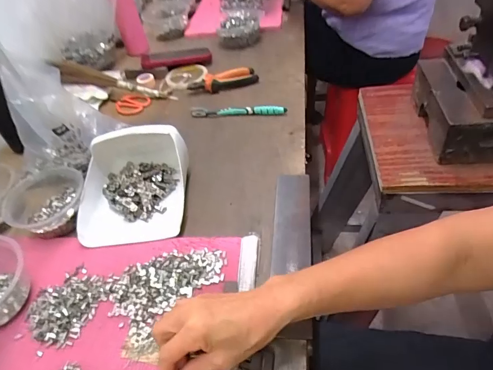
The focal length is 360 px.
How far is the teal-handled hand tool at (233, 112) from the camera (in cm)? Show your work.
Opposite edges: (190, 112), (287, 110)
Actual size across the line of sight ≈ 18.8 cm
Size in pixels = √((287 − 190)² + (112 − 110)²) = 97 px
Distance = focal length × actual size / size in pixels = 360 × 18.8 / 97 = 69.8 cm
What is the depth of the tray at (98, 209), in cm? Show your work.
Opposite edges: (133, 126), (132, 243)
Actual size across the line of sight ≈ 17.2 cm
Size in pixels = √((133 − 132)² + (243 − 126)²) = 117 px
Distance = focal length × actual size / size in pixels = 360 × 17.2 / 117 = 52.9 cm
